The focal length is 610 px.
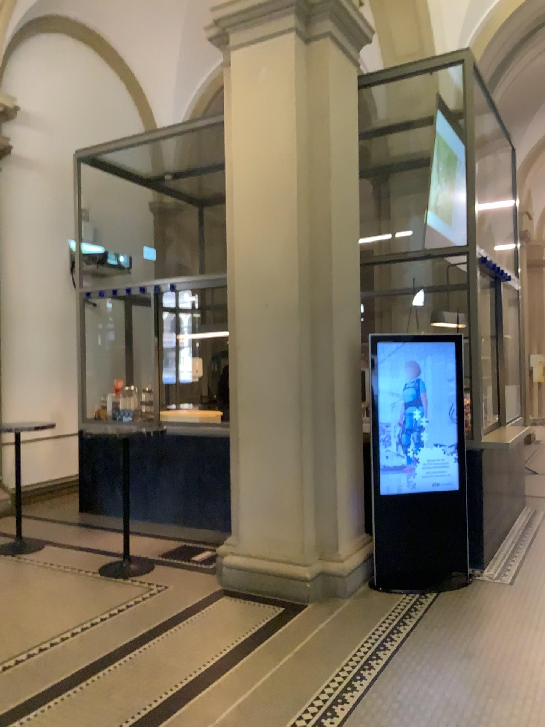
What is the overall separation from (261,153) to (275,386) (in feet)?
5.58

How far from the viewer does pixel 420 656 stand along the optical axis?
10.9 feet

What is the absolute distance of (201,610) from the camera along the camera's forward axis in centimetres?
397

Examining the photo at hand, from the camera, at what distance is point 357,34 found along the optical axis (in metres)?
4.58

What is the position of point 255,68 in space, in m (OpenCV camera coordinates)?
(-0.12, -2.11, 4.46)

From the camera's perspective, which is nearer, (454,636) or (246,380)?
(454,636)

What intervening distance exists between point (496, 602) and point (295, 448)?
166 cm

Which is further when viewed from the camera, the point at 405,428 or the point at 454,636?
the point at 405,428

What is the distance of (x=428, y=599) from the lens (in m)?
4.11

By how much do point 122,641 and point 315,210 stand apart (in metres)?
3.06

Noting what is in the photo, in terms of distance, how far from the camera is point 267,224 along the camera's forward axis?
14.4 ft

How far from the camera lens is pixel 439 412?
456 cm

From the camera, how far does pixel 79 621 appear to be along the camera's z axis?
3.80m

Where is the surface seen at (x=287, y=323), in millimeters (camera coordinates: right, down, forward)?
(109, -226, 4312)

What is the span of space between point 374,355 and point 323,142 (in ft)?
5.18

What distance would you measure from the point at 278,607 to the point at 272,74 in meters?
3.71

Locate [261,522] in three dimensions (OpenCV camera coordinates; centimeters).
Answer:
(-7, 121, 441)

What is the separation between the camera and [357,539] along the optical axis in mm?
4645

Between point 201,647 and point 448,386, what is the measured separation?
2.51m

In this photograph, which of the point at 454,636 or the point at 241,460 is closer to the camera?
the point at 454,636

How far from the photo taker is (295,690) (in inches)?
118
